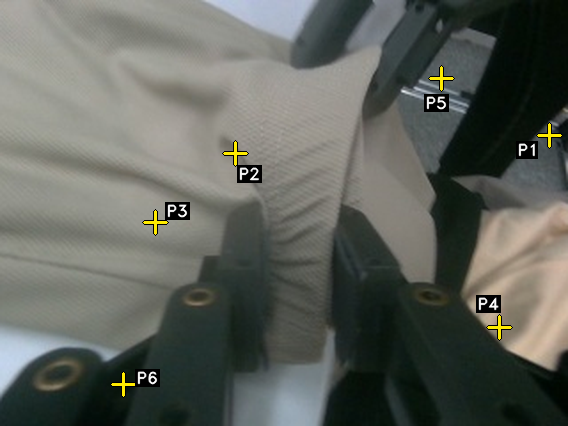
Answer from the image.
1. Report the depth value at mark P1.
about 109.7 cm
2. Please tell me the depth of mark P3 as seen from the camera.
about 11.1 cm
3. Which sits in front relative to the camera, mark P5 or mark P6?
mark P6
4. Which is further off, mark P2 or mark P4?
mark P4
